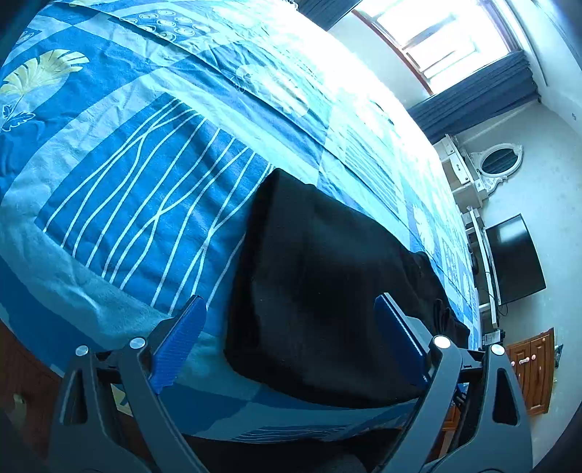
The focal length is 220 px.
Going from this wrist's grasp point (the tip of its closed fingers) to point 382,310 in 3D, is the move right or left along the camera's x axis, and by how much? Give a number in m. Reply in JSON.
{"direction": "right", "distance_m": 0.045}

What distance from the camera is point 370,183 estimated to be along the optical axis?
338 millimetres

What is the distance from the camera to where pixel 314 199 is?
182mm

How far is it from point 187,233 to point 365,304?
151 mm

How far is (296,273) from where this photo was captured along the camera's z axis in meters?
0.149

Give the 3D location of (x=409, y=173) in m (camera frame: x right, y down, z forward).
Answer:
(0.335, -0.174, 0.553)

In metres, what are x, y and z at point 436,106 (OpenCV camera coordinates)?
(1.972, -1.746, 2.174)

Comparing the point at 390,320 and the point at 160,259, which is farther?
the point at 160,259

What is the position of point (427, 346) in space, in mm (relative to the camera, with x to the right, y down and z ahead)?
(52, 42, 65)

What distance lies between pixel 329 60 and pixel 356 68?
351mm

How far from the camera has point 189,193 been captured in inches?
5.83

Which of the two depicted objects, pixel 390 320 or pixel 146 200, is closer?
pixel 390 320

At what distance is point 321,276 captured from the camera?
0.160 metres

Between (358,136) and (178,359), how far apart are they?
44.1cm

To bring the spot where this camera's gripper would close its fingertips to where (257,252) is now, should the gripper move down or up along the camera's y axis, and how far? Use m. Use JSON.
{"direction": "up", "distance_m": 0.024}

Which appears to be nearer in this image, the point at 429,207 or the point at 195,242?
the point at 195,242

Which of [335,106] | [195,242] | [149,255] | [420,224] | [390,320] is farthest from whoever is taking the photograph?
[420,224]

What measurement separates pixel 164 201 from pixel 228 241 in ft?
0.178

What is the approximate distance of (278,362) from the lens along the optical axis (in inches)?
4.51

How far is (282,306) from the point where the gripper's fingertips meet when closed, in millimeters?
12

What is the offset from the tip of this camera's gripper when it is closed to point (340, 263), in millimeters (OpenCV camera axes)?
(40, -13, 42)

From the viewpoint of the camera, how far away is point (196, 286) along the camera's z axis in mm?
127

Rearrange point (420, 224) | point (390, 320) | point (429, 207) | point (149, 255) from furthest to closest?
1. point (429, 207)
2. point (420, 224)
3. point (149, 255)
4. point (390, 320)

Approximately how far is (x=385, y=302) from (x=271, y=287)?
0.069 metres

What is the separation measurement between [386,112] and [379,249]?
739 millimetres

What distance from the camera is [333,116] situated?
1.188 feet

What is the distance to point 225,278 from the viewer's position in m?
0.142
